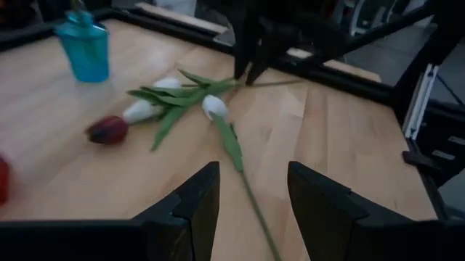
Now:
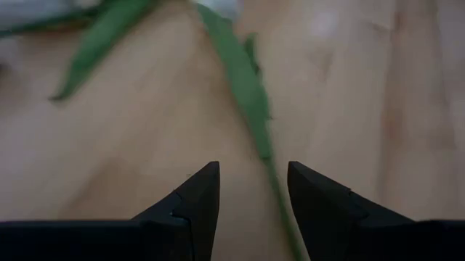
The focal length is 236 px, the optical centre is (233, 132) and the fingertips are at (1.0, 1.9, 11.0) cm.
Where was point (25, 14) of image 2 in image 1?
[135, 117]
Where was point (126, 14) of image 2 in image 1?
[176, 113]
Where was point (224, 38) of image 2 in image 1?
[220, 124]
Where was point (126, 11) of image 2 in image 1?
[176, 112]
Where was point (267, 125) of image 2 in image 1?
[241, 158]
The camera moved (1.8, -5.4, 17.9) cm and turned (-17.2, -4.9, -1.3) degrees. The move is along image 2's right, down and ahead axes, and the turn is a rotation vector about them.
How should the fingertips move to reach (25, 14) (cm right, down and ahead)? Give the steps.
In image 1: (135, 117)
Lens distortion: small
With the camera's turn undone = (135, 117) rotated by (17.2, 4.9, 1.3) degrees = (154, 42)
Parallax in x = 154 - 25 = 129 px
Pixels from centre = 154 - 233 = -79 px
Depth = (focal length · move right - pixels from centre · move ahead) / parallax = (236 · 1.8 - (-79) · 17.9) / 129 = (424.8 - (-1414.1)) / 129 = 1838.9 / 129 = 14.3 cm
Right of the camera ≈ -12.8 cm
Down from the camera ≈ -7.3 cm
Offset = (right, down, depth) - fingertips = (-12.8, -7.3, 14.3) - (1.0, 1.9, 11.0) = (-13.8, -9.2, 3.3) cm
Between the fingers? no
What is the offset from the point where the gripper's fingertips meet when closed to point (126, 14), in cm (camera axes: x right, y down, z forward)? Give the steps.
In image 1: (176, 113)
Lens distortion: small
With the camera's turn undone = (176, 113) rotated by (17.2, 4.9, 1.3) degrees = (195, 37)
Parallax in x = 195 - 126 = 69 px
Pixels from centre = 195 - 233 = -38 px
Depth = (focal length · move right - pixels from centre · move ahead) / parallax = (236 · 1.8 - (-38) · 17.9) / 69 = (424.8 - (-680.2)) / 69 = 1105 / 69 = 16.0 cm
Right of the camera ≈ -7.4 cm
Down from the camera ≈ -8.2 cm
Offset = (right, down, depth) - fingertips = (-7.4, -8.2, 16.0) - (1.0, 1.9, 11.0) = (-8.4, -10.1, 5.0) cm
Between the fingers? no
